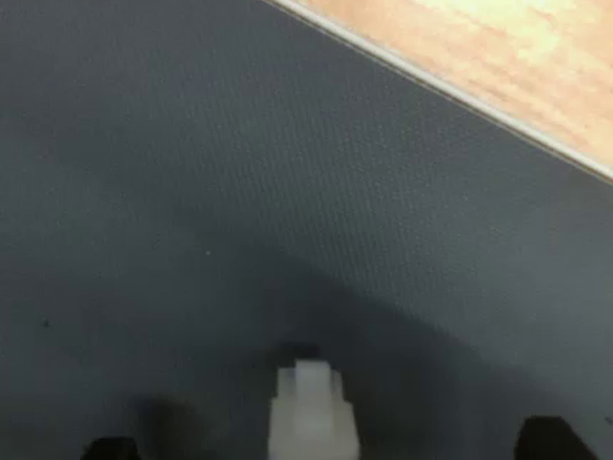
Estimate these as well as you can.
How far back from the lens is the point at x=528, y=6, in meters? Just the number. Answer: 0.119
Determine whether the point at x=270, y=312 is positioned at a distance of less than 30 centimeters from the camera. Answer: Yes
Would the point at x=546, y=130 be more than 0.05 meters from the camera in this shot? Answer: Yes
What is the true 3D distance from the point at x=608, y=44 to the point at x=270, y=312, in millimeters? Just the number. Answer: 60
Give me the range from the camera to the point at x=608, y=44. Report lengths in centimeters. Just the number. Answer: 12.1
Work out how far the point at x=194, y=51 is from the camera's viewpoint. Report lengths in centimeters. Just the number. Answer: 11.7
